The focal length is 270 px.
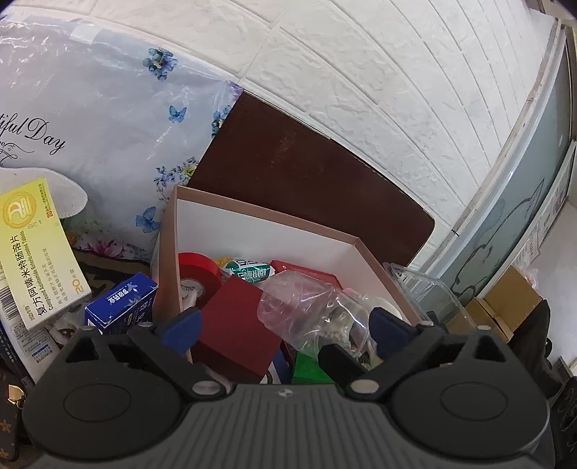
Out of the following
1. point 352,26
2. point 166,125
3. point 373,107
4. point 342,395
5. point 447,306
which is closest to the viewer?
point 342,395

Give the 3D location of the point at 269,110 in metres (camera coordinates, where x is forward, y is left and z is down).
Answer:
(0.268, 0.016, -0.147)

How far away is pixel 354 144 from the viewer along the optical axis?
37.8 centimetres

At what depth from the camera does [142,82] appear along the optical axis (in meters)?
0.195

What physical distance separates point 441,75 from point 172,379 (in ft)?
1.768

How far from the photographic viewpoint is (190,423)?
1.79 inches

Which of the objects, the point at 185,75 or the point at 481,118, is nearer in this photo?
the point at 185,75

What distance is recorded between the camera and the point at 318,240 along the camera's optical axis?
398mm

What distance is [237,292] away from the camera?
231 mm

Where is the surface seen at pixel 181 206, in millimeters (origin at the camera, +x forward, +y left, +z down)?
(277, 113, -41)

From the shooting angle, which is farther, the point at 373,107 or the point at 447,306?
the point at 447,306

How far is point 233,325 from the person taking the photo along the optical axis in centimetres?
20.3

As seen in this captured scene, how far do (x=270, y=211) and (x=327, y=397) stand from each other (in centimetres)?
29.0

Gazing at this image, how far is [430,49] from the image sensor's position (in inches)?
12.07

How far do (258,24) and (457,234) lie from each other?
0.732 m

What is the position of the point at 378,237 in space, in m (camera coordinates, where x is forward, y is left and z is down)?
(0.464, -0.169, -0.013)

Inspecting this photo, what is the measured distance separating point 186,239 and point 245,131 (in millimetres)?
142

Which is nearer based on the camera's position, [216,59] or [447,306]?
[216,59]

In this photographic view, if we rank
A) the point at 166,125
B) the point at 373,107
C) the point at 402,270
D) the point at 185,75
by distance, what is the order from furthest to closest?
the point at 402,270
the point at 373,107
the point at 166,125
the point at 185,75

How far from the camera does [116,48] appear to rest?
0.163 m

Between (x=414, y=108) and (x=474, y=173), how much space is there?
1.136 feet

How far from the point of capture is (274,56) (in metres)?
0.258

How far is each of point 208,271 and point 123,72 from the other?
0.726ft
